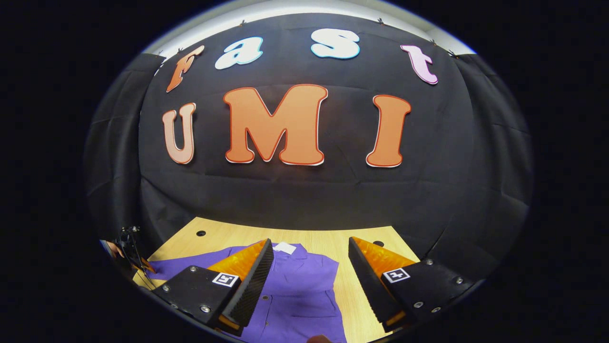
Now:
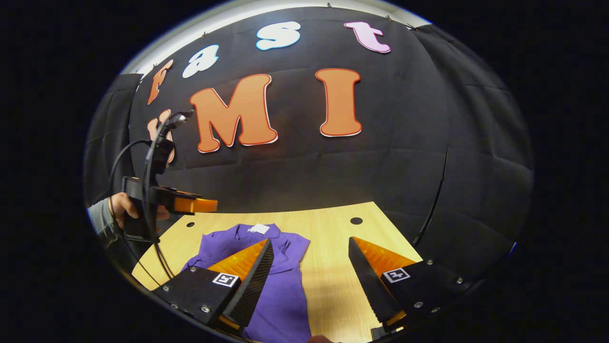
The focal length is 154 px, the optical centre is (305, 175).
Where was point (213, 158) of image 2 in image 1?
[242, 170]
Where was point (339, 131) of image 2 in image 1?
[383, 162]
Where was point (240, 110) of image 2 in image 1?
[287, 122]
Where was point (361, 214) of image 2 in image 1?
[382, 238]
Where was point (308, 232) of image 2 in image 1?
[334, 253]
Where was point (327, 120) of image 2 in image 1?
[375, 149]
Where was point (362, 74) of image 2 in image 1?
[413, 105]
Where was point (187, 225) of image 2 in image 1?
[197, 233]
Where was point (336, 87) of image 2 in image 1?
[390, 116]
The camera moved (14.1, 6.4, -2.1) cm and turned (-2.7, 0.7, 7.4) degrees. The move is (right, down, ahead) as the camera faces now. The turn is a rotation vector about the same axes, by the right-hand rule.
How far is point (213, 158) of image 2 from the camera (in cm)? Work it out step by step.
Match in image 1: (242, 170)
Lens distortion: too large to triangulate
Depth ≈ 55.5 cm
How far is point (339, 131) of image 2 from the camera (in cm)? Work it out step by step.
Match in image 1: (383, 162)
Lens distortion: too large to triangulate
Depth ≈ 53.2 cm
